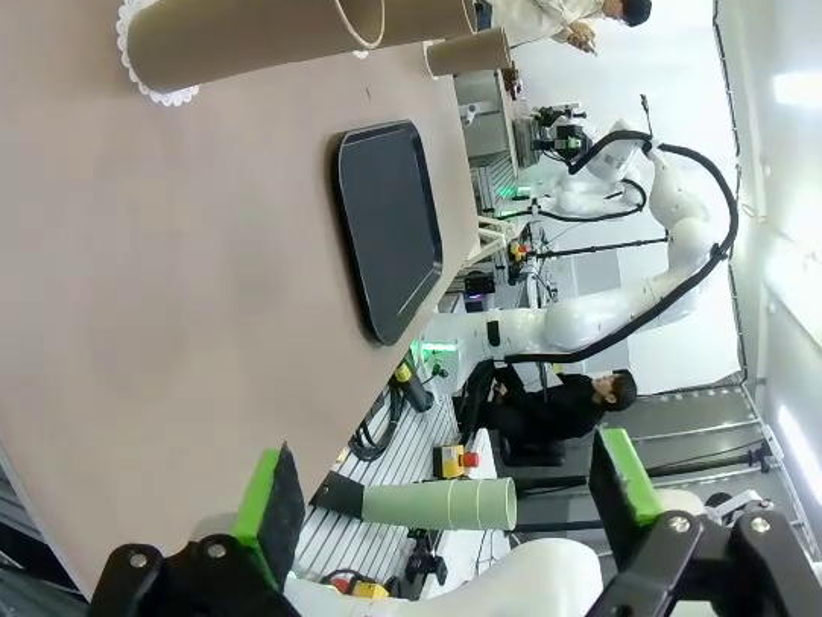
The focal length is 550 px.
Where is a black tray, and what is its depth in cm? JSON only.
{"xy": [382, 180], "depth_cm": 72.8}
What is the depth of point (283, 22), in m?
0.28
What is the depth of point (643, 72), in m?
3.19
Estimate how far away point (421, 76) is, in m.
0.99
